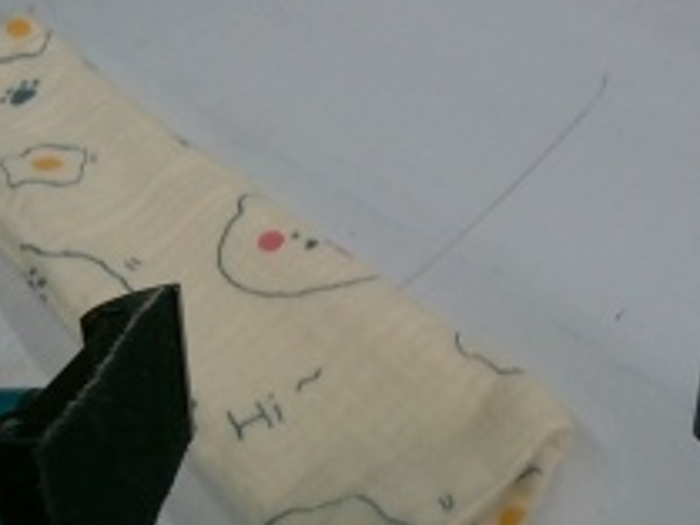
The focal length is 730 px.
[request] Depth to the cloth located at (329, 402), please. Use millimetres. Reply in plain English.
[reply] In camera coordinates, the cloth located at (329, 402) has a depth of 178 millimetres.
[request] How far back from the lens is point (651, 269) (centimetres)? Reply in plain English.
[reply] The camera sees point (651, 269) at a depth of 20.7 centimetres.
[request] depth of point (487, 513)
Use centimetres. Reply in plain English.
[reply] Relative to the camera, point (487, 513) sits at a depth of 16.0 centimetres.
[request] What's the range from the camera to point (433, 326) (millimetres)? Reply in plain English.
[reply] Looking through the camera, point (433, 326) is about 188 millimetres away.
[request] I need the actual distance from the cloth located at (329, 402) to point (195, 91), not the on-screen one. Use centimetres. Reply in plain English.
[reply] The distance separating the cloth located at (329, 402) and point (195, 91) is roughly 17.4 centimetres.
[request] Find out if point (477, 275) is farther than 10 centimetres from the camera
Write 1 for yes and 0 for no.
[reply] 1
